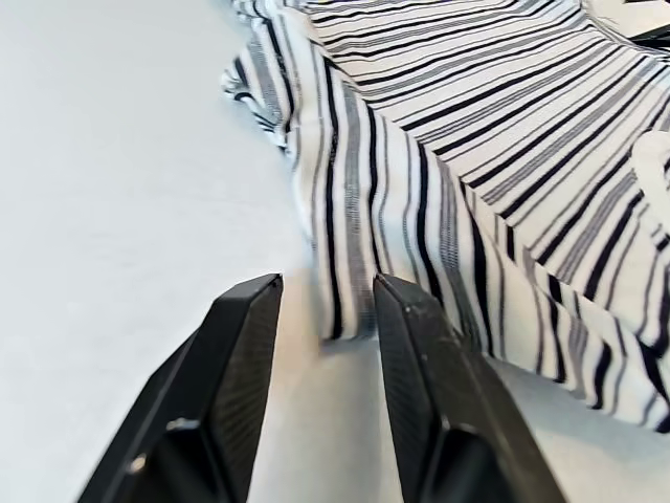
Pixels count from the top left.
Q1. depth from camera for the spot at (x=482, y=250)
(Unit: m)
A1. 0.112 m.

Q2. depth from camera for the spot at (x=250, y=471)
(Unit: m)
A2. 0.070 m.

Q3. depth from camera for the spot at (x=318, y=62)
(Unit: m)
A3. 0.159 m.

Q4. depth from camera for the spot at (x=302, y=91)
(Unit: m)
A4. 0.154 m.

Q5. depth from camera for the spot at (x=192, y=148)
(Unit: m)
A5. 0.140 m.

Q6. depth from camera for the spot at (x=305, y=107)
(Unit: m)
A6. 0.153 m.

